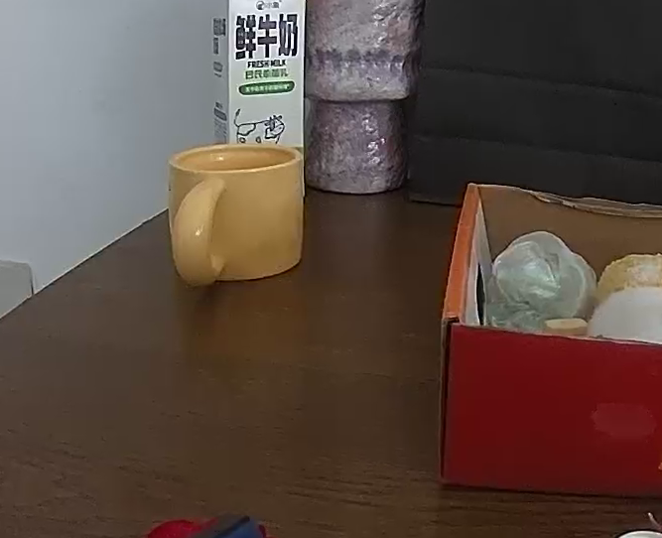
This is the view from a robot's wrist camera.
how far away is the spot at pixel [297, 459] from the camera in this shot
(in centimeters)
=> The camera is 30.8 cm from the spot at pixel [297, 459].
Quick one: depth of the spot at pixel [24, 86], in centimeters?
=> Roughly 91.5 cm from the viewpoint.
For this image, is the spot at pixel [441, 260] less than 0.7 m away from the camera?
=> Yep.
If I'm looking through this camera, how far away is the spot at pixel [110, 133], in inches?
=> The camera is 35.4 in from the spot at pixel [110, 133].
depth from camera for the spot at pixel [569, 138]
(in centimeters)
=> 64.4 cm from the camera.
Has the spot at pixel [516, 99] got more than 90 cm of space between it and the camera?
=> Nope.
